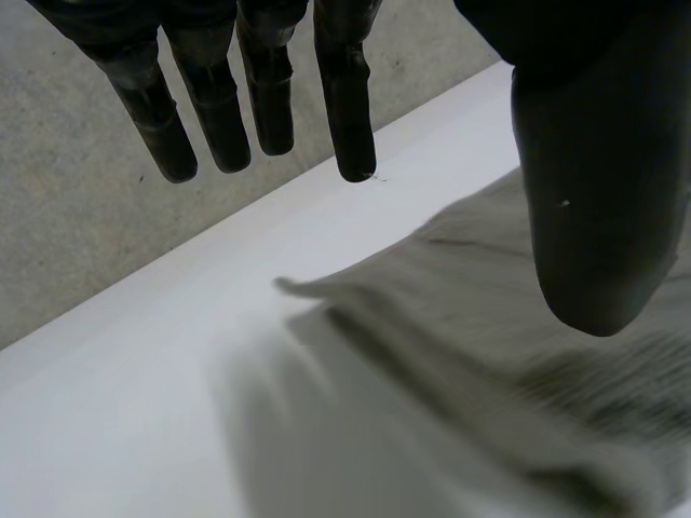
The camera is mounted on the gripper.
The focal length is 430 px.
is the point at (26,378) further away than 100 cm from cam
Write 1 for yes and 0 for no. 0
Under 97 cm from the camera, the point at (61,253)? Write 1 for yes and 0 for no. 1
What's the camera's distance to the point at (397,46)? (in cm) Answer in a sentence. The point at (397,46) lies at roughly 66.4 cm from the camera.
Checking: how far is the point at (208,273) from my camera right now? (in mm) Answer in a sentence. The camera is separated from the point at (208,273) by 475 mm.
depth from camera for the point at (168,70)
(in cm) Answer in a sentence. Looking through the camera, the point at (168,70) is about 52.8 cm away.
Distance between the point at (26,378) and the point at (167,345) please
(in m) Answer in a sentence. Taking depth into account, the point at (26,378) and the point at (167,345) are 0.175 m apart.
